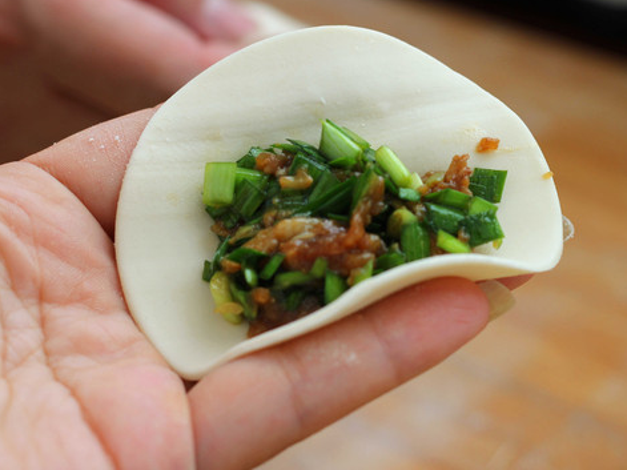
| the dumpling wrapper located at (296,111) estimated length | 0.078 m |
